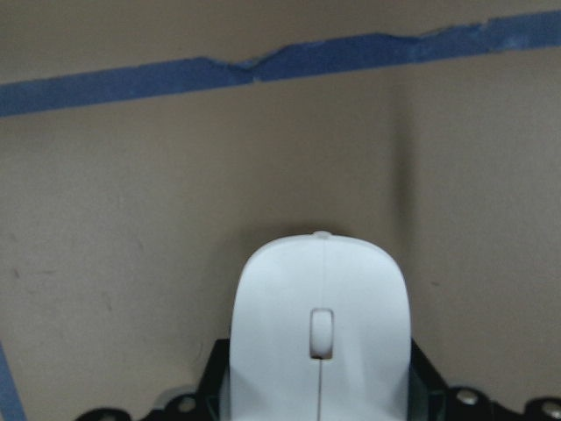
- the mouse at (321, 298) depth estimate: 129 mm
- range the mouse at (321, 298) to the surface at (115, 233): 76 mm
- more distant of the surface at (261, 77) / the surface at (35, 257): the surface at (35, 257)
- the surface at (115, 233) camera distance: 146 mm
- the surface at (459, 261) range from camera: 144 mm
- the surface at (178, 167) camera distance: 138 mm
